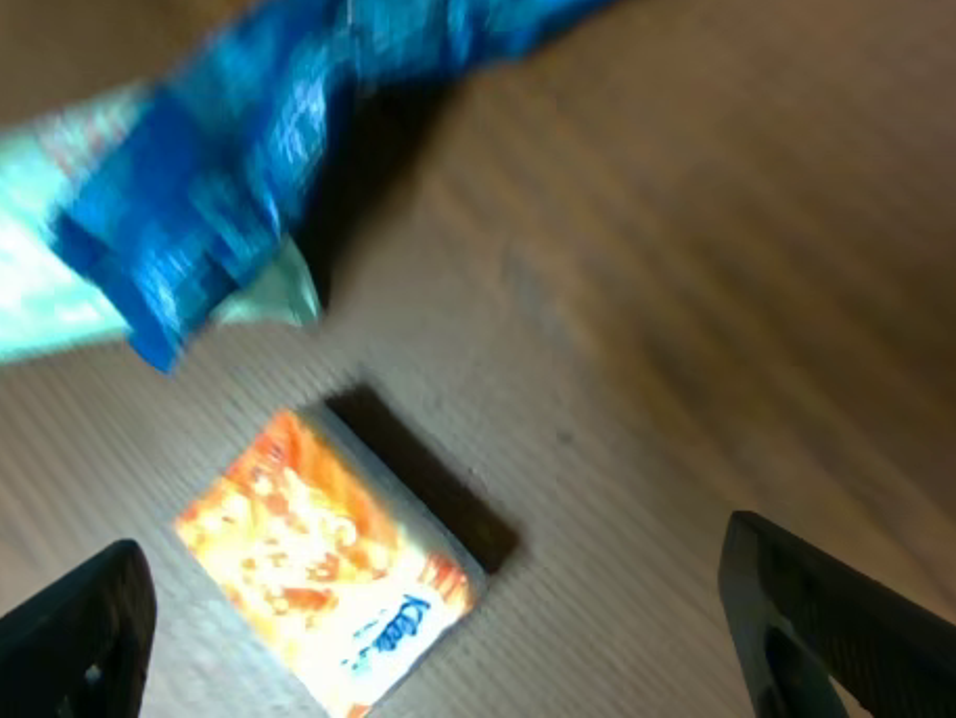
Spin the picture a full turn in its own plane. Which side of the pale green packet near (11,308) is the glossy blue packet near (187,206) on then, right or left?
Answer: right
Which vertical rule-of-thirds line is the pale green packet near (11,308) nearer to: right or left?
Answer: left
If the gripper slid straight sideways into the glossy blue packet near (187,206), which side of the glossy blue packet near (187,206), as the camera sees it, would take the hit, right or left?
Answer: right
